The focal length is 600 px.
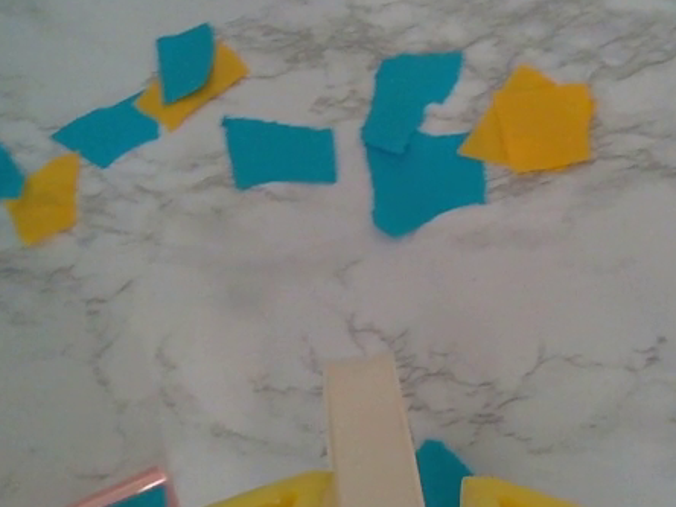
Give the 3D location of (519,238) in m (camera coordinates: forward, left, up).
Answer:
(0.293, -0.091, 0.008)

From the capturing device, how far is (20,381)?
332 mm

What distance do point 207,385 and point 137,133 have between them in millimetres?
169

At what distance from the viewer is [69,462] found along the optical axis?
0.307 metres

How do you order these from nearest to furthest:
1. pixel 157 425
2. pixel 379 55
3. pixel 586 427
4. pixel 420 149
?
pixel 586 427 → pixel 157 425 → pixel 420 149 → pixel 379 55

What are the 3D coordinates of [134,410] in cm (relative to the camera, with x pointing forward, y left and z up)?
(30.9, 10.2, -7.9)

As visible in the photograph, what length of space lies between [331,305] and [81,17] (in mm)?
287

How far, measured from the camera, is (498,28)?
1.138 feet

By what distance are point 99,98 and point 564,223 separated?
11.72 inches

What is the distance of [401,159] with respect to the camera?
32.7 centimetres

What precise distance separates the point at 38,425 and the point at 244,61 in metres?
0.237

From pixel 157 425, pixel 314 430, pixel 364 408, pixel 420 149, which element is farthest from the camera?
pixel 420 149

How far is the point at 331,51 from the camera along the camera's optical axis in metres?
0.370

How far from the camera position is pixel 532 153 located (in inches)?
12.05

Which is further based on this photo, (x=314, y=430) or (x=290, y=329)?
(x=290, y=329)

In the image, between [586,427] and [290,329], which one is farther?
[290,329]

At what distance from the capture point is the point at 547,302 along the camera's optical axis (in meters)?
0.277

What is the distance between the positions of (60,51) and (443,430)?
357 millimetres

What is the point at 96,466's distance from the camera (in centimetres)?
30.2

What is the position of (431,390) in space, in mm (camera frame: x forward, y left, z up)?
(275, -44, -64)

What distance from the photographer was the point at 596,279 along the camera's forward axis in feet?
0.905

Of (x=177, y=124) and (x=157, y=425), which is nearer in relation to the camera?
(x=157, y=425)

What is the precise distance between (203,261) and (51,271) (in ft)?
0.304
